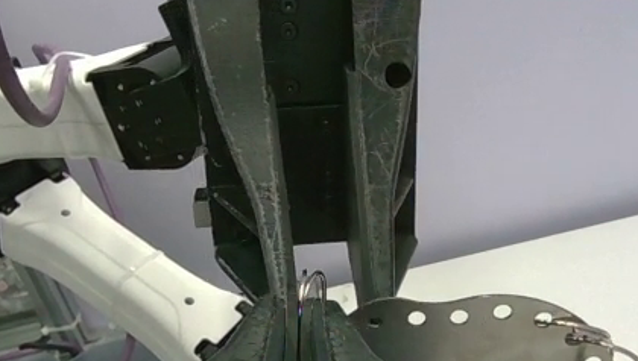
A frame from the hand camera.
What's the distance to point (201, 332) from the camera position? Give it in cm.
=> approximately 45.4 centimetres
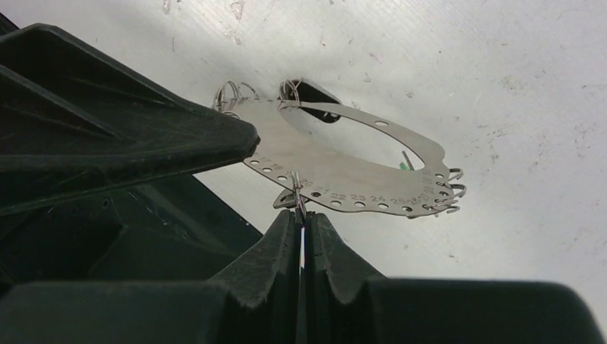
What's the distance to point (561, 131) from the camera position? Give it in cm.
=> approximately 29.1 centimetres
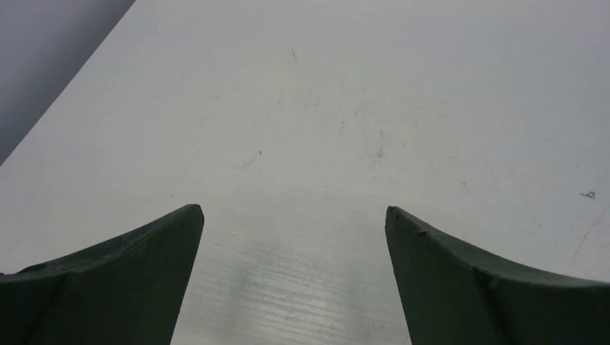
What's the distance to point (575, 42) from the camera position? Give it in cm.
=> approximately 32.7 centimetres
